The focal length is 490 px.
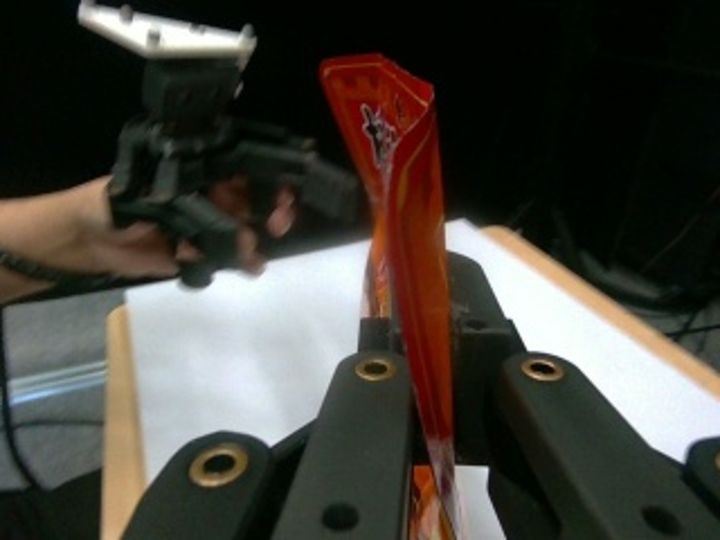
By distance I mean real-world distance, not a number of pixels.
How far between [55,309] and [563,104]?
1.76 metres

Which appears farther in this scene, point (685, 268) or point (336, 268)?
point (685, 268)

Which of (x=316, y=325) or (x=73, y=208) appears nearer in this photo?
(x=73, y=208)

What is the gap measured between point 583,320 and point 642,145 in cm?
114.3

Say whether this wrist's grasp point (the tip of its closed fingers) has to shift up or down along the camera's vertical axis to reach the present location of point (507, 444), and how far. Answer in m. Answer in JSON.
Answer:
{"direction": "down", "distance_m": 0.020}

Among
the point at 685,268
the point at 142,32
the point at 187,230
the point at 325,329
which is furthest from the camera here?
the point at 685,268

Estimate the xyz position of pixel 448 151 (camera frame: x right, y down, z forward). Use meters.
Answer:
(0.273, -0.361, 1.484)

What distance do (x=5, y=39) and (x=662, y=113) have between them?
160.0cm

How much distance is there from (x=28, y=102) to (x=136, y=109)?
19.3 centimetres

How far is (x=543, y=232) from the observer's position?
171.6cm

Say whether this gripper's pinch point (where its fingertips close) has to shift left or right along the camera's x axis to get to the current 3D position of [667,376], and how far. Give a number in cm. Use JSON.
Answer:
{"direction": "right", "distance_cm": 29.9}

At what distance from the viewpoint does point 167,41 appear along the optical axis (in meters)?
0.27

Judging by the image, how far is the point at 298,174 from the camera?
29.5 centimetres

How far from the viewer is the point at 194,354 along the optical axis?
52.4 centimetres

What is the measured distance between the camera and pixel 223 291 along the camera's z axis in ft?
2.04

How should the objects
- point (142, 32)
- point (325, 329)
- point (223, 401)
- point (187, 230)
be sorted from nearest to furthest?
point (187, 230), point (142, 32), point (223, 401), point (325, 329)

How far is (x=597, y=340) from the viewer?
1.744 ft

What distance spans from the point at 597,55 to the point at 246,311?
129.5 cm

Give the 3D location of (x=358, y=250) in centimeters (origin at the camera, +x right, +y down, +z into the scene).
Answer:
(-0.1, -2.8, 70.7)

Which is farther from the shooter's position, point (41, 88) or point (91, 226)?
point (41, 88)

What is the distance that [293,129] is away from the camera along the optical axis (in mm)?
1226

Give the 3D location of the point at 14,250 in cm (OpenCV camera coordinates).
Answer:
(-25.2, -1.4, 36.6)

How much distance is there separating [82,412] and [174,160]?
4.099ft

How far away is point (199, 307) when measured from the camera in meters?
0.59

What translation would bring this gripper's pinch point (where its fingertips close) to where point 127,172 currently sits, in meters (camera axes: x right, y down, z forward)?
(-0.139, -0.059, 0.156)

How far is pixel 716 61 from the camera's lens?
1208 mm

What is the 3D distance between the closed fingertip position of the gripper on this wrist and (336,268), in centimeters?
55.8
